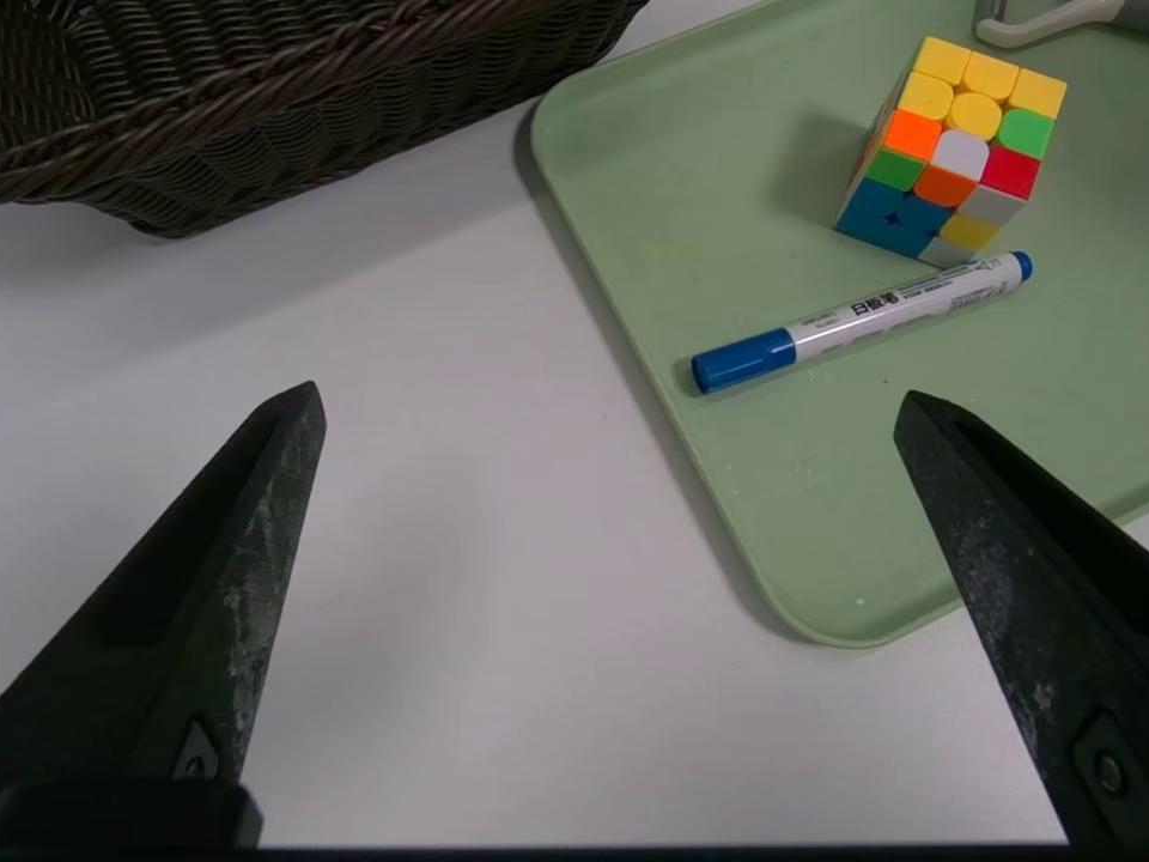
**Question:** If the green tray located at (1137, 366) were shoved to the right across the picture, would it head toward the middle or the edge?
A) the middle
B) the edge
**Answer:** B)

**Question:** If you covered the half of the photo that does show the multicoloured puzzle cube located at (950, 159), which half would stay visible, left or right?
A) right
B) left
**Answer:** B)

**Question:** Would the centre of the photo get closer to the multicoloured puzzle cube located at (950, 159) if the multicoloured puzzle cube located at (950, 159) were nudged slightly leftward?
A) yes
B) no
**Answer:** A)

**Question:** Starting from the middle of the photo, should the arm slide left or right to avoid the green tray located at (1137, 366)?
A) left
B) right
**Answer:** A)

